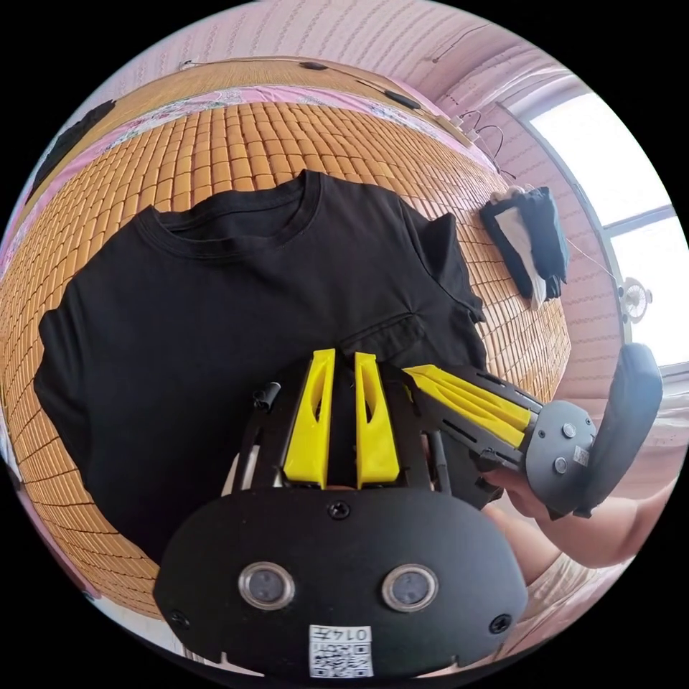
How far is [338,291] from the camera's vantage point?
193 mm

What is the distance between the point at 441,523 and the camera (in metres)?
0.04

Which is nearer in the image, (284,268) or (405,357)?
(284,268)

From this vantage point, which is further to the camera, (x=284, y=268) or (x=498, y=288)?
(x=498, y=288)

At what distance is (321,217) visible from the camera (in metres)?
0.20

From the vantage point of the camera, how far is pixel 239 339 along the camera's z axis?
15.6 cm

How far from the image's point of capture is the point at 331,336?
0.18m

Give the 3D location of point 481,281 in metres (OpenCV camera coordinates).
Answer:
(0.240, -0.124, 0.301)

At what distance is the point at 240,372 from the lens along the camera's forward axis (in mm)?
153

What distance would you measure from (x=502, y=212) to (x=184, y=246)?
56.1 cm

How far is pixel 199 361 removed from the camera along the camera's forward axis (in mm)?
141

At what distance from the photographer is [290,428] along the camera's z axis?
0.07 metres

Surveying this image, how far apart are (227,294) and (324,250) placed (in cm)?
10.4

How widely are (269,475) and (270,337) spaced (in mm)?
127

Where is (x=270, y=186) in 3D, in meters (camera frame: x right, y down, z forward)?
(-0.088, -0.191, 0.179)

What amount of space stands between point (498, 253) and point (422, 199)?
235 millimetres

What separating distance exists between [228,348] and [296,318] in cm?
6.5

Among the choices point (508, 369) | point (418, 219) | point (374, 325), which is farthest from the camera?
point (508, 369)

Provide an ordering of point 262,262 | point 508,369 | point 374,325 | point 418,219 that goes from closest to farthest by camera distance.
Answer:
point 262,262
point 374,325
point 418,219
point 508,369

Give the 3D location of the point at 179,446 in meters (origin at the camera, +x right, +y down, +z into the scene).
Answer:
(-0.141, 0.080, 0.123)

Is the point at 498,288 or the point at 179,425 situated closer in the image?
the point at 179,425

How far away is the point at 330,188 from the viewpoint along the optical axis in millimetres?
199

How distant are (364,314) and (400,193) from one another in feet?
0.74
